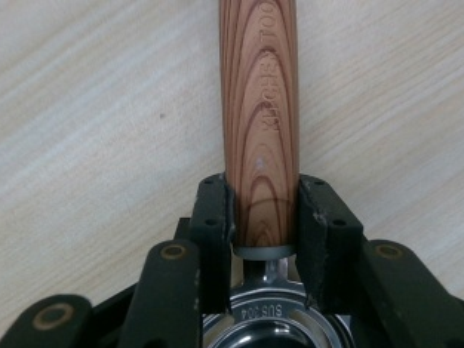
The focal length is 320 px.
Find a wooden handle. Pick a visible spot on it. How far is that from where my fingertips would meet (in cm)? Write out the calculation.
Where the fingertips would meet: at (263, 199), depth ≈ 11.4 cm
Wooden handle: at (258, 95), depth ≈ 8.9 cm
Ahead = object depth − fingertip depth = 8.9 − 11.4 = -2.5 cm
Right of the fingertips ≈ -0.3 cm
Down from the fingertips ≈ -3.0 cm
Total distance = √(ahead² + right² + down²) = √((-2.5)² + (-0.3)² + (-3.0)²) = 3.9 cm
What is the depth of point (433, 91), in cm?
12.9
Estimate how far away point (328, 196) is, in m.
0.086
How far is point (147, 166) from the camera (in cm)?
12.3
